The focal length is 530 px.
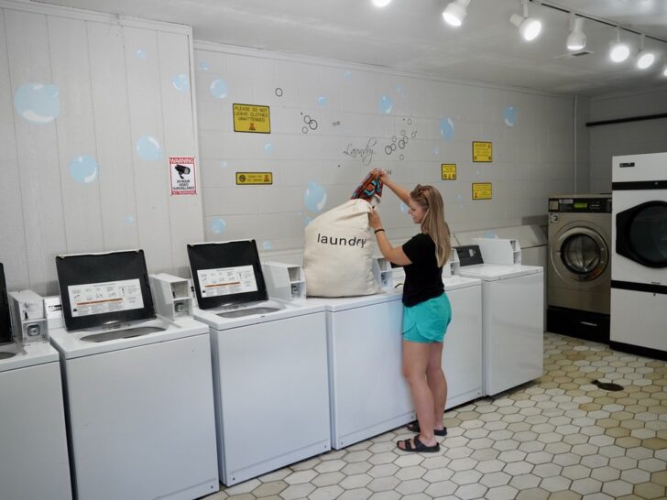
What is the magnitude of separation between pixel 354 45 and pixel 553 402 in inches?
112

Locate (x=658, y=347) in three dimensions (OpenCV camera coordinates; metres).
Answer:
(2.72, 0.82, 4.48)

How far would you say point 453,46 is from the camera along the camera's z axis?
3.85m

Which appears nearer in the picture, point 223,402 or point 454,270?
point 223,402

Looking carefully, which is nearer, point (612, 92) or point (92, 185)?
point (92, 185)

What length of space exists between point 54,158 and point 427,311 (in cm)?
219

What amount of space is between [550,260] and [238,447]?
13.3ft

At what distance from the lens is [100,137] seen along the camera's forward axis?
2980 mm

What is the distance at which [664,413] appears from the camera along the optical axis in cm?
348

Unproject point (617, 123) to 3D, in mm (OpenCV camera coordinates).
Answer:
(3165, -1412, 5945)

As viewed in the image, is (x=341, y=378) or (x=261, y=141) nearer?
(x=341, y=378)

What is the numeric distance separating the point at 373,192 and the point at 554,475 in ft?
6.38

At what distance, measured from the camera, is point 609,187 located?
613 centimetres

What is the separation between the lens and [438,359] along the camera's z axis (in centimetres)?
323

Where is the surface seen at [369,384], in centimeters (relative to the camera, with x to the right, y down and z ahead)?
(22, 80, 318)

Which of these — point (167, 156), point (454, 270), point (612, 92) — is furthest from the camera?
point (612, 92)

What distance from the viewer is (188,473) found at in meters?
2.59

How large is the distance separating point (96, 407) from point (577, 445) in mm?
2587

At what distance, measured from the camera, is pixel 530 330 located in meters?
3.98

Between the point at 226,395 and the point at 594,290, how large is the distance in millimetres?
3956

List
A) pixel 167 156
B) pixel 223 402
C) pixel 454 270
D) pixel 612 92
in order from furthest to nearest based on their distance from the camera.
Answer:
1. pixel 612 92
2. pixel 454 270
3. pixel 167 156
4. pixel 223 402

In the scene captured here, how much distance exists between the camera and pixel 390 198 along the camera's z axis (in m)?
4.45

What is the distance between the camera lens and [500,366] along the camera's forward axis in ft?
12.5
